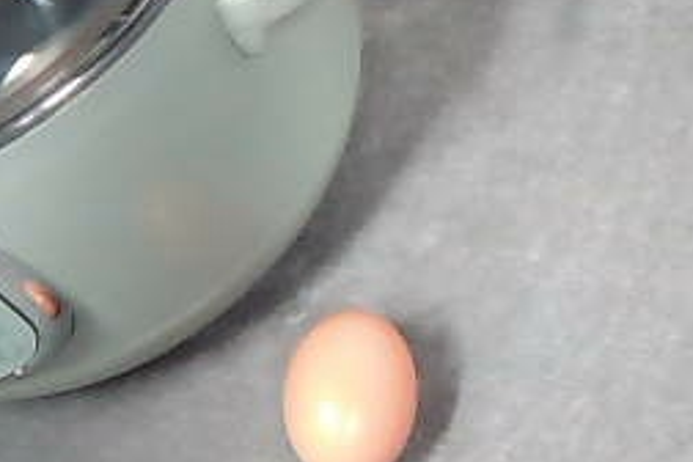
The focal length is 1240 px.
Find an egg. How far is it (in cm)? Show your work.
Pixel: (353, 369)
Edge pixels: (284, 398), (416, 398)
Size in the image = 416 - 284 = 132 px
Physical size ~ 4.2 cm
Depth = focal length * physical size / size in the image = 1240 * 4.2 / 132 = 39.5 cm
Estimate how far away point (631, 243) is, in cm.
42.5
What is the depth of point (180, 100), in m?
0.359
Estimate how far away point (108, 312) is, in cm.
39.3
